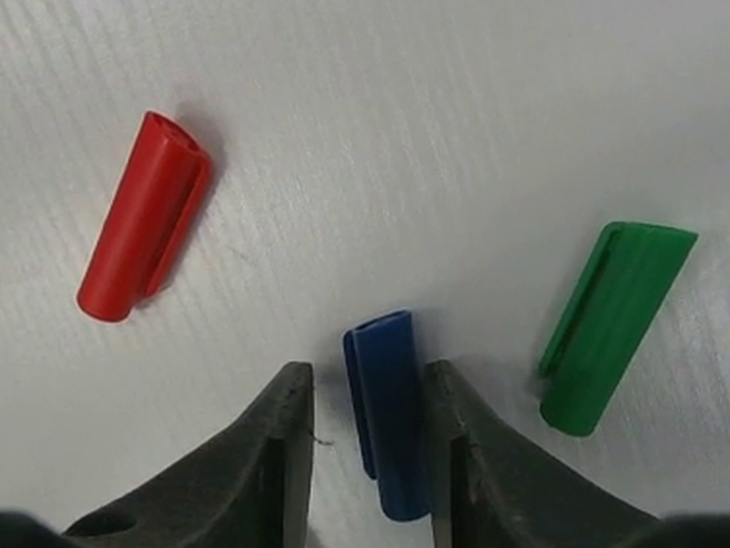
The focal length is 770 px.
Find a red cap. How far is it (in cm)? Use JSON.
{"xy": [164, 181], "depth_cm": 14.1}
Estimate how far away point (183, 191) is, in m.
0.144
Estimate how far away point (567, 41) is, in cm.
13.0
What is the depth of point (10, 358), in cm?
16.7
